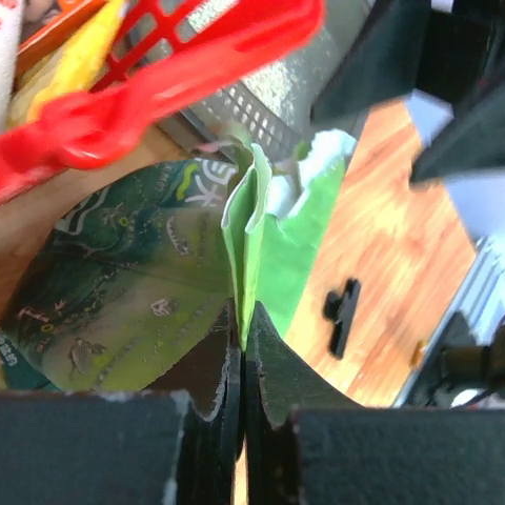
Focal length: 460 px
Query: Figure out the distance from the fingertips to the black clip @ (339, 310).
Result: about 38.5 centimetres
